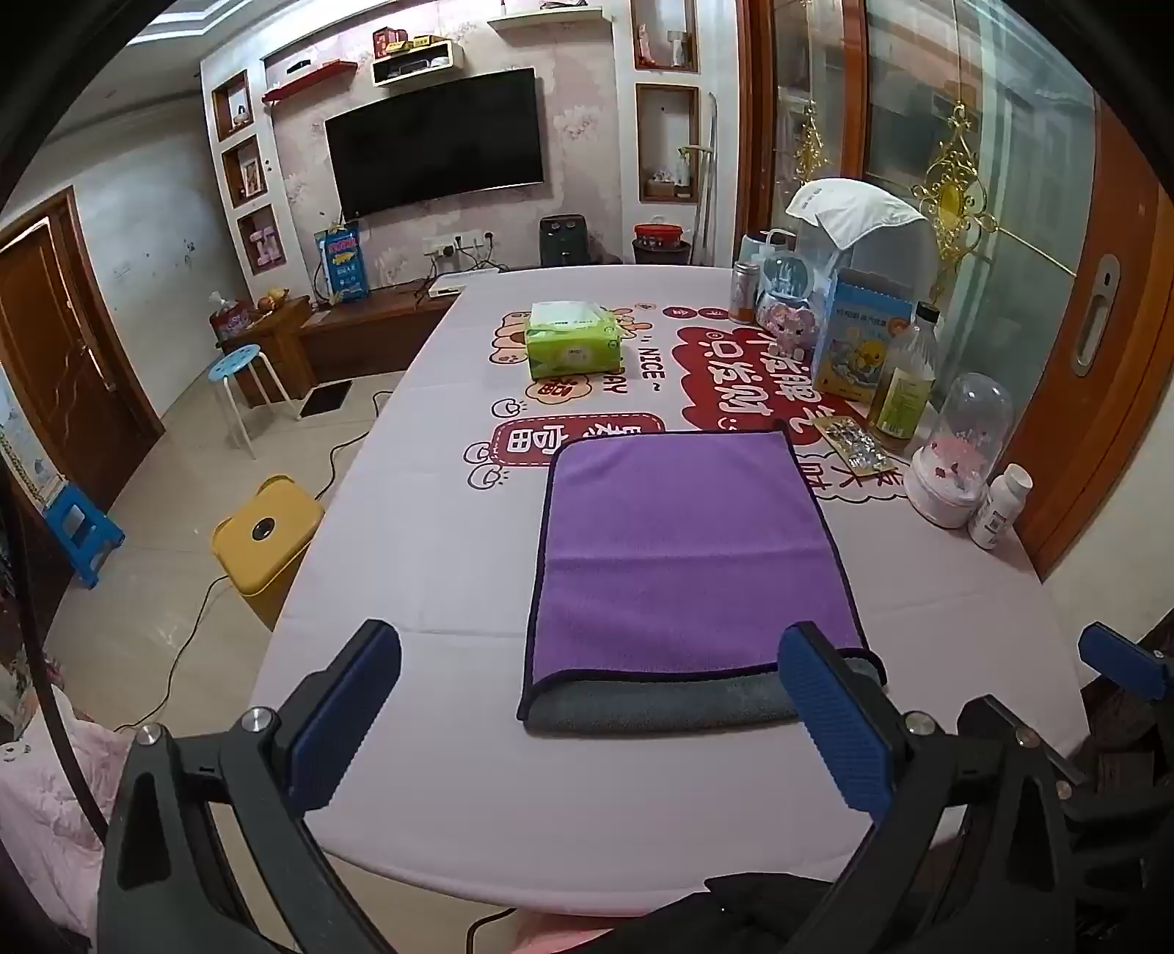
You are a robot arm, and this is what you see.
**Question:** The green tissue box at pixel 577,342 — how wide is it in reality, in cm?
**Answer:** Maybe 13.6 centimeters.

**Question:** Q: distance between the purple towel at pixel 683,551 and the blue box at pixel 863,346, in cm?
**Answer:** Straight line: 41.6 centimeters.

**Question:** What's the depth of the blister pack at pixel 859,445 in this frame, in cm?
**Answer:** About 51.2 centimeters.

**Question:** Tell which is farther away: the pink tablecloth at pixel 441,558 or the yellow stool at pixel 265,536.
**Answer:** I think the yellow stool.

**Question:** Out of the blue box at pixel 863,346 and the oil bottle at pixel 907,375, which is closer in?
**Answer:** It looks like the oil bottle is nearer.

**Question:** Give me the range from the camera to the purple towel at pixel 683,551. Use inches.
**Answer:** Depth: 16.5 inches.

